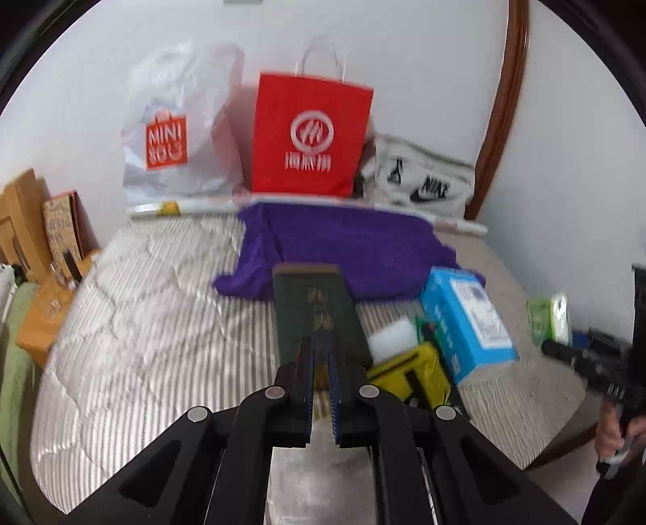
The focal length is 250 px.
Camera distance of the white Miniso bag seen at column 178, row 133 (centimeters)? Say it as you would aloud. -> thirty-one centimetres
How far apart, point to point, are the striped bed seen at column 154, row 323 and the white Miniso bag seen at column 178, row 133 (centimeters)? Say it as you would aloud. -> thirty-one centimetres
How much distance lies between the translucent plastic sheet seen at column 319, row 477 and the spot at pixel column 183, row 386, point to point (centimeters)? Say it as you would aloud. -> fifteen centimetres
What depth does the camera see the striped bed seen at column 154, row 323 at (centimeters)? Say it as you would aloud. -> twenty-five centimetres
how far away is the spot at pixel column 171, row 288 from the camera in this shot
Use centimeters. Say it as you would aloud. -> twenty-nine centimetres
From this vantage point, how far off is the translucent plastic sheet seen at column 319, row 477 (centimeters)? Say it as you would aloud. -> seventeen centimetres
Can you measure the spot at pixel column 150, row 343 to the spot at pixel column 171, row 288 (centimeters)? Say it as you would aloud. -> nine centimetres
